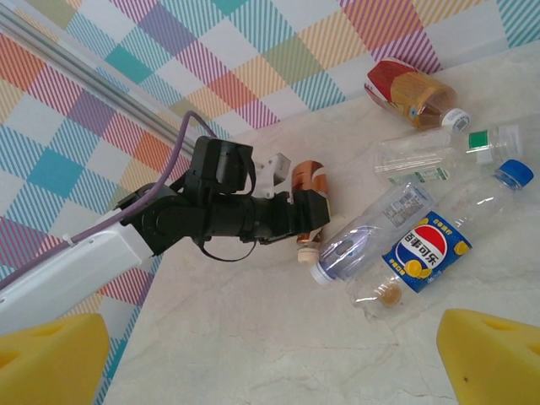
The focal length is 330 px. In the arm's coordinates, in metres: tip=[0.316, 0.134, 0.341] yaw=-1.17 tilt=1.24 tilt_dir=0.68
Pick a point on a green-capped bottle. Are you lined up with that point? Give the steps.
Green-capped bottle: at (439, 156)
Spot straight below the gripper: below the image
Error right in the image ≈ 0.045 m
Error up in the image ≈ 0.271 m
Image right, in the arm's axes = (cos(yaw), sin(yaw)) = (cos(-1.17), sin(-1.17)) = (0.390, -0.921)
Image up, in the arm's axes = (-sin(yaw), cos(yaw)) = (0.921, 0.390)
Move = error right * image right + error up * image up = 0.045 * (0.390, -0.921) + 0.271 * (0.921, 0.390) = (0.267, 0.064) m
Goal = tip + move = (0.316, 0.134) + (0.267, 0.064) = (0.583, 0.198) m
Distance to move = sqrt(0.267^2 + 0.064^2) = 0.275 m
Lined up (within 0.02 m)? 0.275 >= 0.02, so no
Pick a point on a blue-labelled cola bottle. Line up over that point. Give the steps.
Blue-labelled cola bottle: at (422, 253)
Spot straight below the gripper: below the image
Error right in the image ≈ -0.009 m
Error up in the image ≈ 0.150 m
Image right, in the arm's axes = (cos(yaw), sin(yaw)) = (cos(-1.17), sin(-1.17)) = (0.390, -0.921)
Image up, in the arm's axes = (-sin(yaw), cos(yaw)) = (0.921, 0.390)
Move = error right * image right + error up * image up = -0.009 * (0.390, -0.921) + 0.150 * (0.921, 0.390) = (0.135, 0.067) m
Goal = tip + move = (0.316, 0.134) + (0.135, 0.067) = (0.451, 0.201) m
Distance to move = sqrt(0.135^2 + 0.067^2) = 0.151 m
Already lined up (within 0.02 m)? 0.151 >= 0.02, so no
